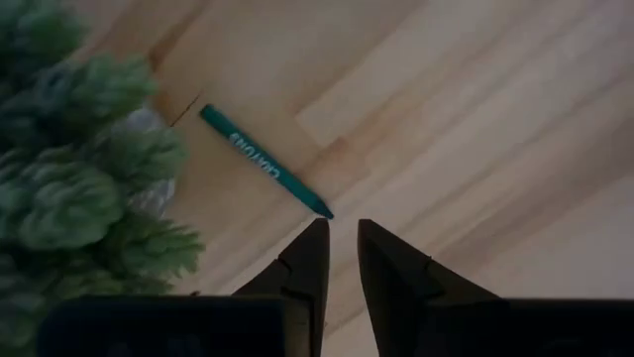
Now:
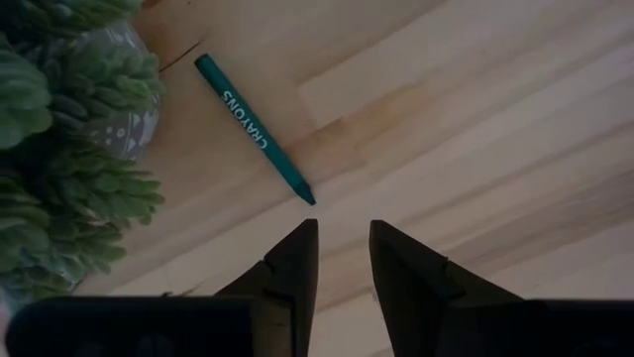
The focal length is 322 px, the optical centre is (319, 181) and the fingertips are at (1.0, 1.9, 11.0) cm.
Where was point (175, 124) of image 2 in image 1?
[194, 173]
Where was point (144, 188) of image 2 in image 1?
[187, 241]
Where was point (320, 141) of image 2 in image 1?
[326, 160]
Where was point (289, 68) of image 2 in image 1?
[284, 100]
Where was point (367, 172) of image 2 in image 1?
[372, 180]
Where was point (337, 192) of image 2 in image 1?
[350, 204]
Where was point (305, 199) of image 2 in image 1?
[324, 216]
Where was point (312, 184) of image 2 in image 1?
[327, 201]
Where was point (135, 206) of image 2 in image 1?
[182, 258]
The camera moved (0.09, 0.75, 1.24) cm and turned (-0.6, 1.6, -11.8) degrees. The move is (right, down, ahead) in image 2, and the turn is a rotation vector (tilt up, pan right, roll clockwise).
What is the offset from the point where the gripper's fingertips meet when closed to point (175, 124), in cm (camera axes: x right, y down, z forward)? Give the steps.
Same point in image 1: (194, 173)
Lens distortion: small
With the camera's turn undone = (194, 173) rotated by (0.6, -1.6, 11.8) degrees = (188, 143)
Disparity in y = 143 - 124 = 19 px
Pixels from centre = 143 - 181 = -38 px
Depth = (focal length * move down - pixels from centre * move ahead) / disparity = (322 * 0.75 - (-38) * 1.24) / 19 = (241.5 - (-47.12)) / 19 = 288.62 / 19 = 15.2 cm
Right of the camera = (x - centre x) * depth / focal length = (175 - 319) * 15.2 / 322 = -6.8 cm
Down from the camera = (y - centre y) * depth / focal length = (124 - 181) * 15.2 / 322 = -2.7 cm
From the fingertips = (right, down, depth) - fingertips = (-6.8, -2.7, 15.2) - (1.0, 1.9, 11.0) = (-7.8, -4.6, 4.2) cm
Between the fingers? no
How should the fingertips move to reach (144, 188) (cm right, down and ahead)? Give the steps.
Same point in image 1: (187, 241)
Lens distortion: small
With the camera's turn undone = (187, 241) rotated by (0.6, -1.6, 11.8) degrees = (167, 209)
Disparity in x = 167 - 144 = 23 px
Pixels from centre = 167 - 319 = -152 px
Depth = (focal length * move right - pixels from centre * move ahead) / disparity = (322 * 0.09 - (-152) * 1.24) / 23 = (28.98 - (-188.48)) / 23 = 217.46 / 23 = 9.5 cm
Right of the camera = (x - centre x) * depth / focal length = (144 - 319) * 9.5 / 322 = -5.2 cm
Down from the camera = (y - centre y) * depth / focal length = (188 - 181) * 9.5 / 322 = 0.2 cm
From the fingertips = (right, down, depth) - fingertips = (-5.2, 0.2, 9.5) - (1.0, 1.9, 11.0) = (-6.2, -1.7, -1.5) cm
Between the fingers? no
